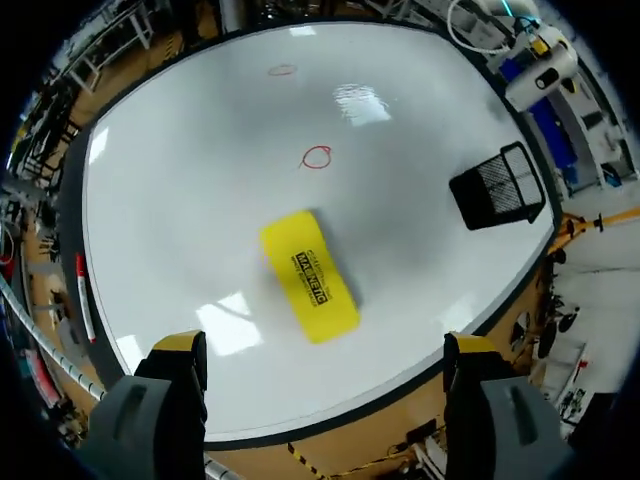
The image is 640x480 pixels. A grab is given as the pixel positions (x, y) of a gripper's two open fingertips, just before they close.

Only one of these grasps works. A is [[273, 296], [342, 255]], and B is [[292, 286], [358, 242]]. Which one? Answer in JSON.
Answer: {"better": "A", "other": "finger_hits_object"}

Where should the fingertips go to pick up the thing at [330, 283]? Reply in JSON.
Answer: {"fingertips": [[274, 294], [343, 261]]}

